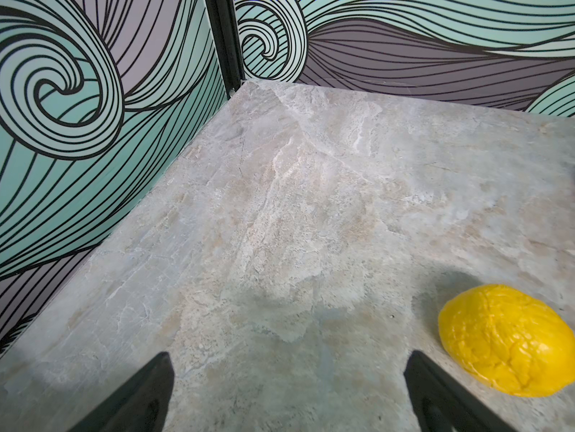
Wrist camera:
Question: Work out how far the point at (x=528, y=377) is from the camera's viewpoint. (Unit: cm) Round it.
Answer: 12

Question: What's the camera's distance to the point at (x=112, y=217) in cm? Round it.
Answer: 29

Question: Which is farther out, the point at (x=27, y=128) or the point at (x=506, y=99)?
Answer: point at (x=506, y=99)

